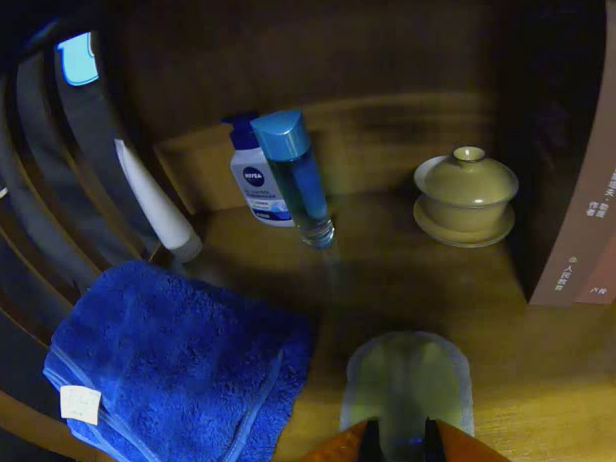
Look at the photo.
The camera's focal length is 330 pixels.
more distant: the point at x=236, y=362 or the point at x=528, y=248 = point at x=528, y=248
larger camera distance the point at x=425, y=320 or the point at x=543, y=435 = point at x=425, y=320
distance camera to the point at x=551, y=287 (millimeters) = 171
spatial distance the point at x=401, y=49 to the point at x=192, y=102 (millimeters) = 199
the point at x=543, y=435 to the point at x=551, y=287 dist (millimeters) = 115
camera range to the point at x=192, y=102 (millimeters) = 294
